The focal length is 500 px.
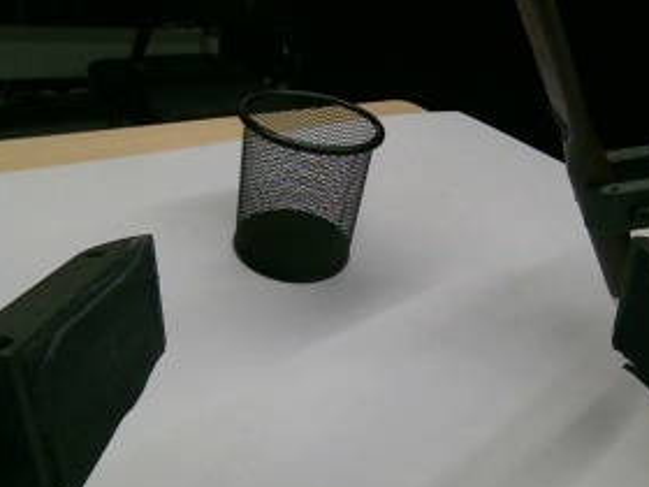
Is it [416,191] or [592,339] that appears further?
[416,191]

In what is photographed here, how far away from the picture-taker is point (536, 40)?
19.4 centimetres

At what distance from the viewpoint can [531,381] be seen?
0.293m

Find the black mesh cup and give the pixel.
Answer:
[300,189]

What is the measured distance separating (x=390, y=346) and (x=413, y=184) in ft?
0.742

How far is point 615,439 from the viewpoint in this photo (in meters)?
0.266

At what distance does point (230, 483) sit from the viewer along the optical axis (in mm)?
216

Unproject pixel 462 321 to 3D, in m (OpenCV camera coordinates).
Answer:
(0.092, 0.052, 0.330)

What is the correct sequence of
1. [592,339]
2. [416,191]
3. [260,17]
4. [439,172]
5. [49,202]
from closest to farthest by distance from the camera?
[592,339] → [49,202] → [416,191] → [439,172] → [260,17]

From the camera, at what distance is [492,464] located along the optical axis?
242mm

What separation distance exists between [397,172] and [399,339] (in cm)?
23.6

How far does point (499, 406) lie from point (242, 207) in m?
0.196

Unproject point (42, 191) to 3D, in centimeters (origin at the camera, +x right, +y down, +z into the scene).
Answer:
(-20.1, -3.7, 37.4)

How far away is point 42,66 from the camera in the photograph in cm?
146.8

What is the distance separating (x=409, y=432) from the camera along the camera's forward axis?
9.85 inches

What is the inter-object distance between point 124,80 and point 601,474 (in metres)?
1.129

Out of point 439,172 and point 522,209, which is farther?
point 439,172

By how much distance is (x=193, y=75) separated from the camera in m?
1.268
